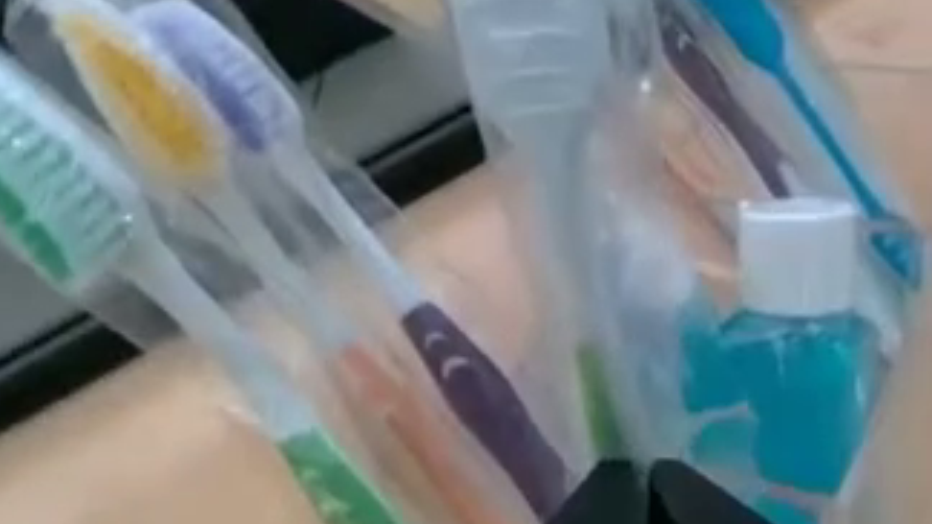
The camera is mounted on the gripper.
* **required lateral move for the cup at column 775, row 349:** Right.
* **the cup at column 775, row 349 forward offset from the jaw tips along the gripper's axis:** 2.5 in.
